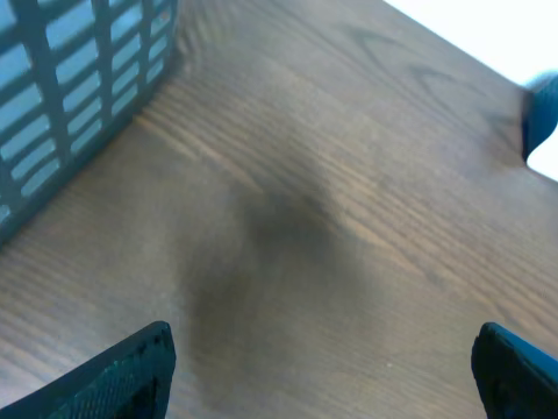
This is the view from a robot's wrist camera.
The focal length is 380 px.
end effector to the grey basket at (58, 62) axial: 102 mm
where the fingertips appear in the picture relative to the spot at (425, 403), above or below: above
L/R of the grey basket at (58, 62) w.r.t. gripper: left
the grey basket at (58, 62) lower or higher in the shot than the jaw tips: higher
